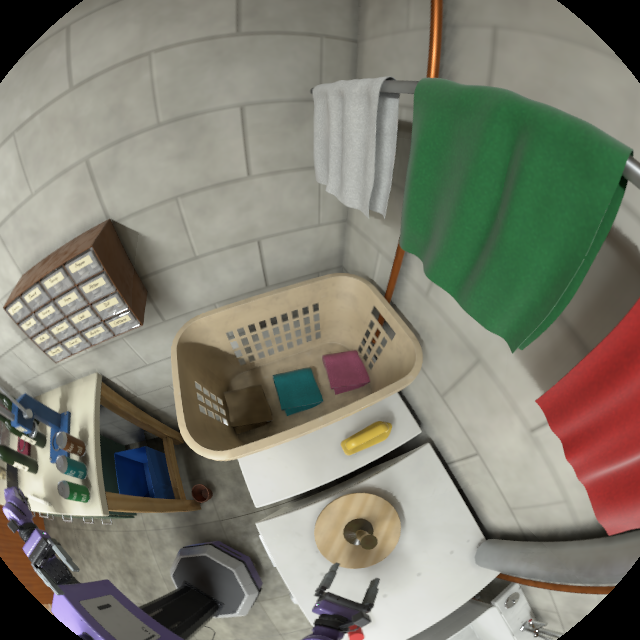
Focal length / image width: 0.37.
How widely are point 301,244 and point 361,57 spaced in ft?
2.04

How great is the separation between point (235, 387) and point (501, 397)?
2.471 ft

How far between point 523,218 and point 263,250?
69.4 cm

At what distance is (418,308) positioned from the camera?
1.893 ft

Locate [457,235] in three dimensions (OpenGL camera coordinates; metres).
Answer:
(0.148, 0.091, -0.218)

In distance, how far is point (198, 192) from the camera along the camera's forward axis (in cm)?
50.0

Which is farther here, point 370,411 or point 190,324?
point 370,411

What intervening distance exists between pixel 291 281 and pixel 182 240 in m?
0.42

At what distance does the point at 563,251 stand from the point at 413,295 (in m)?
0.46

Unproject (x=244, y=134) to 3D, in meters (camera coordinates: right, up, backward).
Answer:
(-0.183, 0.450, -0.440)

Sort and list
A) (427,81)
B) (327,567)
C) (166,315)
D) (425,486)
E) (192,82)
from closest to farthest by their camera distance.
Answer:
(427,81) → (192,82) → (327,567) → (425,486) → (166,315)

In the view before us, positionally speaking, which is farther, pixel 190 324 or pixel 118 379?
pixel 118 379

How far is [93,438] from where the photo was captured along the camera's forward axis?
1.720 ft

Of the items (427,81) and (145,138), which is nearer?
(427,81)

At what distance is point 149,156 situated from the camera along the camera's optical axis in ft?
1.21

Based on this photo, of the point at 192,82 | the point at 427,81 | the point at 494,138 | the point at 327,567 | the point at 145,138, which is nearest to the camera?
the point at 494,138

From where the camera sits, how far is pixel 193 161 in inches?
17.12

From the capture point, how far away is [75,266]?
32.4 cm

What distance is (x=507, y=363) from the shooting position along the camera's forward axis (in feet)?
1.16

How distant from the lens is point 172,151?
39.0cm

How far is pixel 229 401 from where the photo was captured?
679mm

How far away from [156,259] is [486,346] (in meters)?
0.85

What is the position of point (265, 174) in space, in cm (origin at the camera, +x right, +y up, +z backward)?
(-14.5, 38.6, -54.5)
